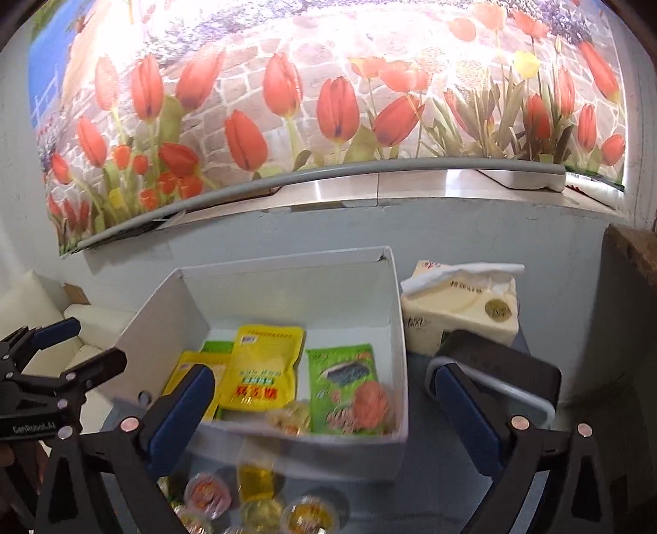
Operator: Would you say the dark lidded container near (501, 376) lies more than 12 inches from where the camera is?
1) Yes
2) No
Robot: 2
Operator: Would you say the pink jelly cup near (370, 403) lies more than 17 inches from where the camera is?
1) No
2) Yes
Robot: 1
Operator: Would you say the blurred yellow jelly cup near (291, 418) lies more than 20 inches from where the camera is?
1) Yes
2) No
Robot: 2
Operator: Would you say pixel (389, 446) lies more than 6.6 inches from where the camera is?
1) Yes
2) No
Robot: 2
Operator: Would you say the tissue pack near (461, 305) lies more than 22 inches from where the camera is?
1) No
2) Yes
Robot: 1
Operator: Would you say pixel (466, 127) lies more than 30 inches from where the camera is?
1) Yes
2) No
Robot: 2
